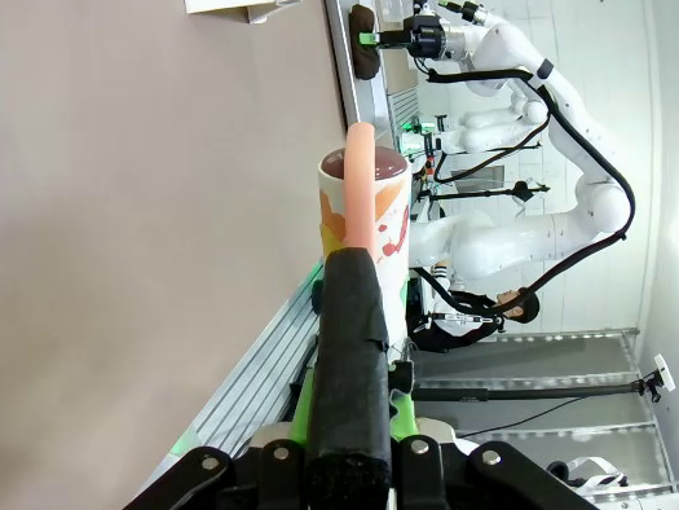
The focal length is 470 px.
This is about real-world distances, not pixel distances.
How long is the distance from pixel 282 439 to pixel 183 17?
1.263 ft

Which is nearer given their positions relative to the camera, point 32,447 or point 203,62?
point 32,447

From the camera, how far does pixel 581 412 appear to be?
11.022ft

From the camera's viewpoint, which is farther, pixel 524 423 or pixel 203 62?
pixel 524 423

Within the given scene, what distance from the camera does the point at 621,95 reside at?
3.26m

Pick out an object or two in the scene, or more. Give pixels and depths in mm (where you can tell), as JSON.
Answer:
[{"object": "printed paper cup", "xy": [388, 223]}, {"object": "pinkish rod", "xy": [358, 171], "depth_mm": 158}, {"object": "table", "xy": [73, 249], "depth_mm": 260}]

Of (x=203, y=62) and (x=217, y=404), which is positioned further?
(x=217, y=404)

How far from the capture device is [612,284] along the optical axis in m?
3.85

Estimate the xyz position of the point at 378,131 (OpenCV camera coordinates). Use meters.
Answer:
(0.088, -0.276, 1.024)

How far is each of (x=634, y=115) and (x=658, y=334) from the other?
6.187 ft

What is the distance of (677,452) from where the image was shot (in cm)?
272.8

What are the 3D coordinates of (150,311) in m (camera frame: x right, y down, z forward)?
(-0.141, 0.043, 0.331)

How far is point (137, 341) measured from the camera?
0.32 metres

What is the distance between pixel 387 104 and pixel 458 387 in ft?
10.72

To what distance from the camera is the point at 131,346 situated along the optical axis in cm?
30.9

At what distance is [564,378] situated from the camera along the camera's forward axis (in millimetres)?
3710

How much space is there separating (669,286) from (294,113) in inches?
154.48

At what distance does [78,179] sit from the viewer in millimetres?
265
